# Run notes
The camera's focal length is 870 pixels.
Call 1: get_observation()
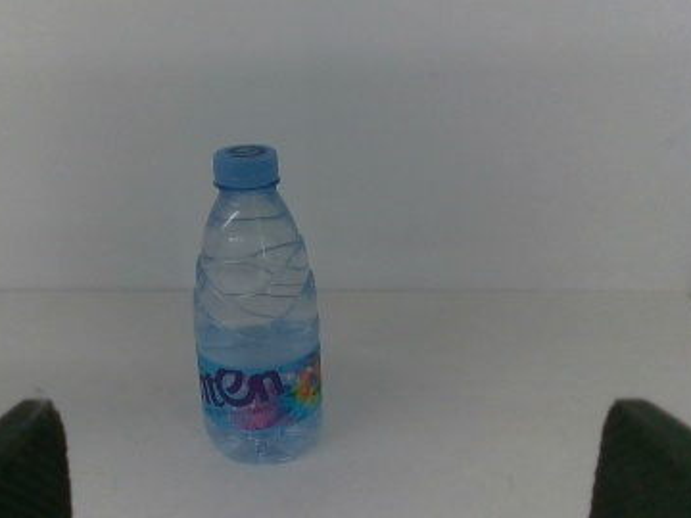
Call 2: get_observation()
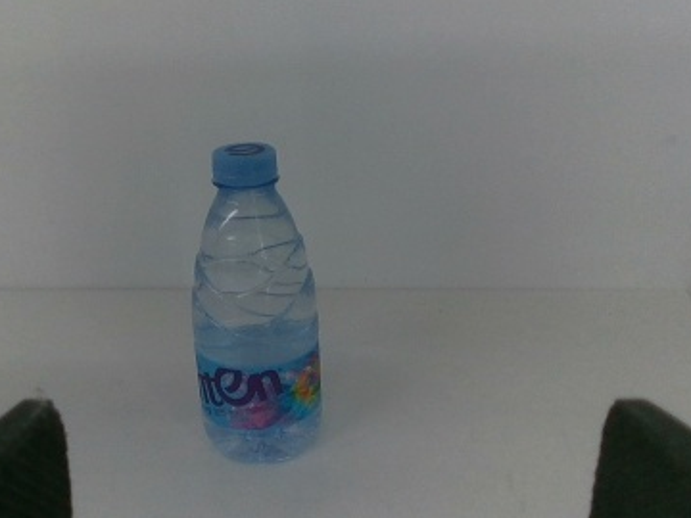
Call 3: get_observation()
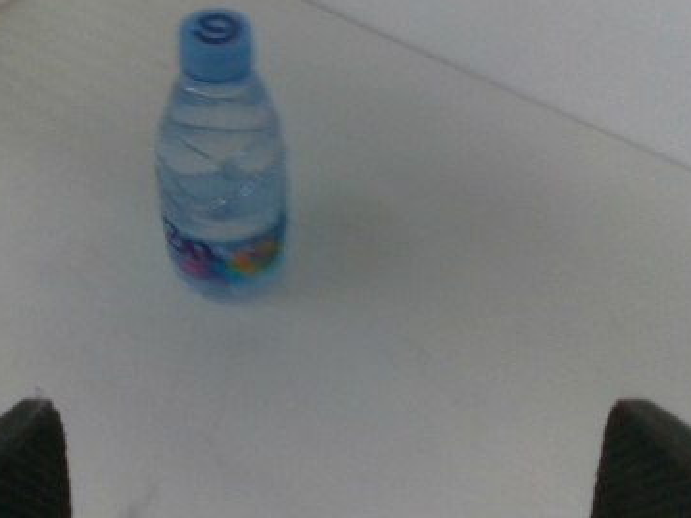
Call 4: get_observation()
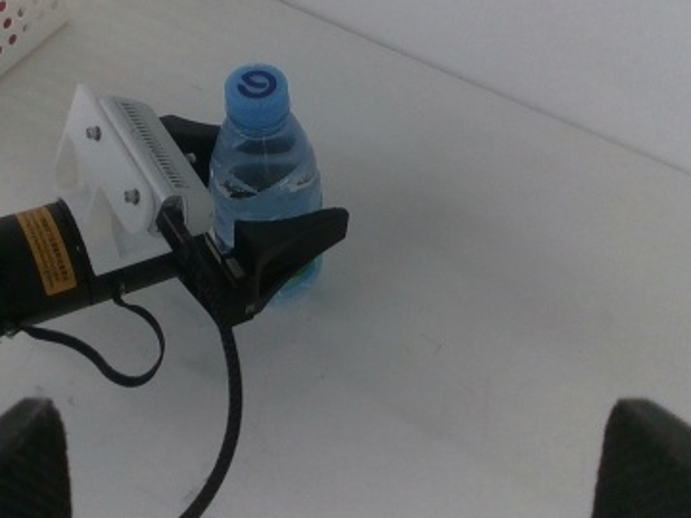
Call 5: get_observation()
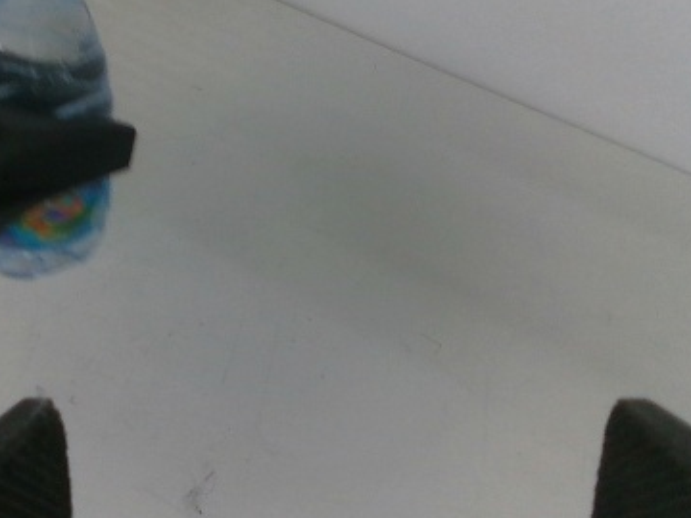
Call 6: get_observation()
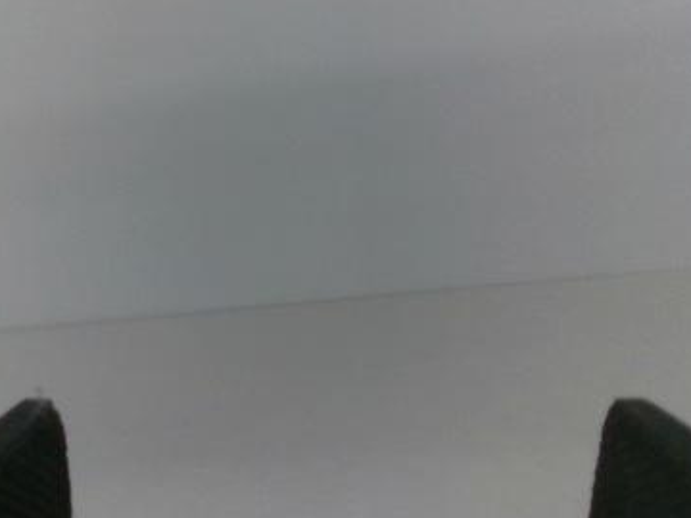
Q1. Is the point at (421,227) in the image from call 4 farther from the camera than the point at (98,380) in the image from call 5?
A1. Yes.

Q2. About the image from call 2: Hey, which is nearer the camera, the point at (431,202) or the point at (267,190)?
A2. point at (267,190)

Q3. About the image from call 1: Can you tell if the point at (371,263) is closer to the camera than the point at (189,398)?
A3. No.

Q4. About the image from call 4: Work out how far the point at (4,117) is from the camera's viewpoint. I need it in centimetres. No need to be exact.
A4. 62

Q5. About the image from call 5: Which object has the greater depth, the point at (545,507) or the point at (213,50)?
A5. point at (213,50)

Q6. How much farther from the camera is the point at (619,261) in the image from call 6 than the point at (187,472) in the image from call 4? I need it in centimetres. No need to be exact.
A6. 17

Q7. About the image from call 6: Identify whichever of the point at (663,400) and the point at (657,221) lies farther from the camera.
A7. point at (657,221)

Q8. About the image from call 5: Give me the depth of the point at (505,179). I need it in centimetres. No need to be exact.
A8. 61

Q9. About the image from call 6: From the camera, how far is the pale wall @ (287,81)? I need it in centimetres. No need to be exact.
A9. 59

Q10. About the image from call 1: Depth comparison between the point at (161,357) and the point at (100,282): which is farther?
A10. point at (100,282)

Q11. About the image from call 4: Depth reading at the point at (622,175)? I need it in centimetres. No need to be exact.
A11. 62

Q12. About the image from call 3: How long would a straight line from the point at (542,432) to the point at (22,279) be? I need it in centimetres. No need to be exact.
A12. 29

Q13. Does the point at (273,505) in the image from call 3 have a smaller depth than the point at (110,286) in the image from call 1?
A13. Yes.

